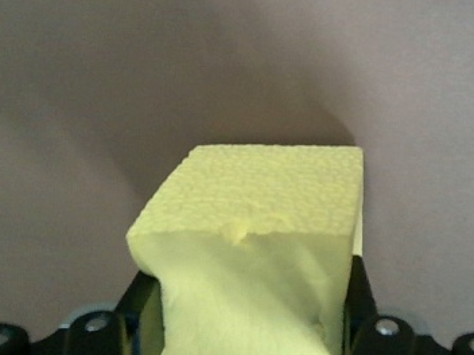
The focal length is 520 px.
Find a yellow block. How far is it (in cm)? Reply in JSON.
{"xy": [247, 235], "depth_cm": 12.8}
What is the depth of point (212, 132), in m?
0.19
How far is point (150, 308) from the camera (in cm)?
13.1
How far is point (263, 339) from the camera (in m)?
0.14
